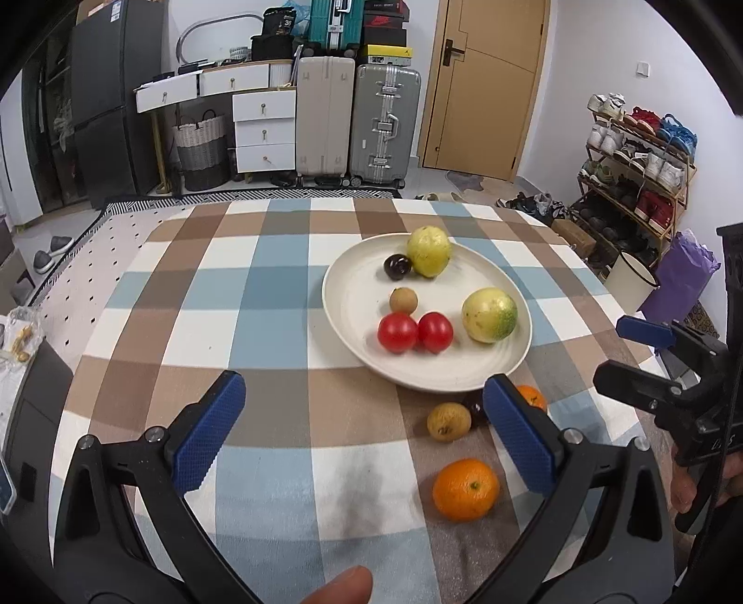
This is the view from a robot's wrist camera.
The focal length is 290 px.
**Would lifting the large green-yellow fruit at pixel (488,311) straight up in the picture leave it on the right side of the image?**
yes

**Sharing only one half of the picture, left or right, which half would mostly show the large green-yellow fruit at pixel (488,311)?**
right

